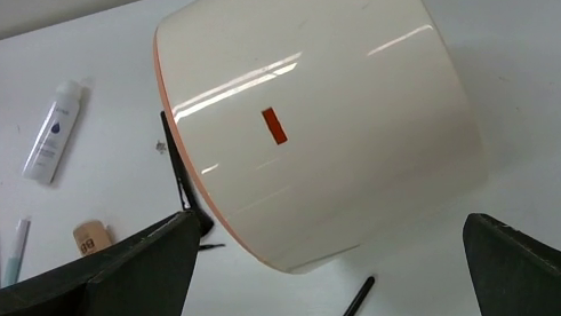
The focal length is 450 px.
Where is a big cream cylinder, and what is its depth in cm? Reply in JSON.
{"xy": [323, 126], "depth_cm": 25.9}
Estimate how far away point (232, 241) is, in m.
0.52
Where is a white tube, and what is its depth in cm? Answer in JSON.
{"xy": [41, 164], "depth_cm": 62.5}
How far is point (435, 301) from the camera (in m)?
0.43
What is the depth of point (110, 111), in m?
0.66
